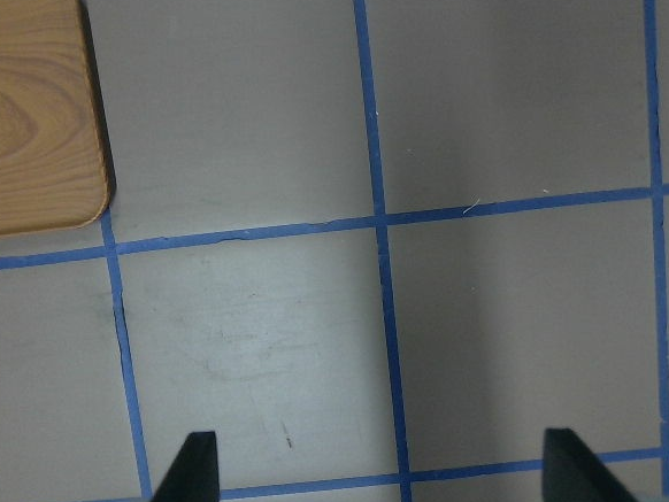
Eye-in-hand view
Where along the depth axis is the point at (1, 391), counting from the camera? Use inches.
Maybe 19.3in.
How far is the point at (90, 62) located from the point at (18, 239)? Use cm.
Just about 16.9cm.
